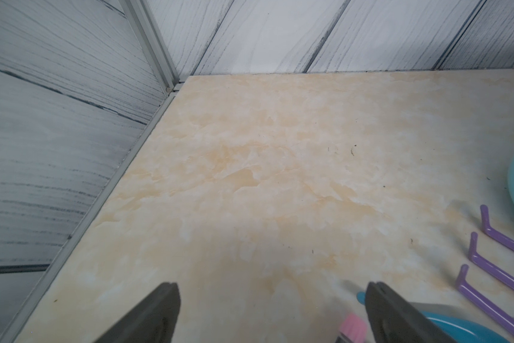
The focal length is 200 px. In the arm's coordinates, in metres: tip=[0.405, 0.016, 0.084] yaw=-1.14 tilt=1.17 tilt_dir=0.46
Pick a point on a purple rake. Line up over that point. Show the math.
Purple rake: pixel (500, 318)
Going straight down, the gripper lands at: (271, 311)
Offset right in the image ≈ 0.152 m
Offset up in the image ≈ -0.006 m
Image right, in the arm's axes = (cos(yaw), sin(yaw)) = (cos(-1.14), sin(-1.14)) = (0.418, -0.909)
Image up, in the arm's axes = (-sin(yaw), cos(yaw)) = (0.909, 0.418)
Move = offset right · image right + offset up · image up = 0.152 · (0.418, -0.909) + (-0.006) · (0.909, 0.418) = (0.058, -0.141) m
Goal = tip + move = (0.405, 0.016) + (0.058, -0.141) = (0.463, -0.125) m
Distance to move = √(0.058² + (-0.141)²) = 0.152 m
Lined up before moving (within 0.02 m)? 0.152 ≥ 0.02, so no
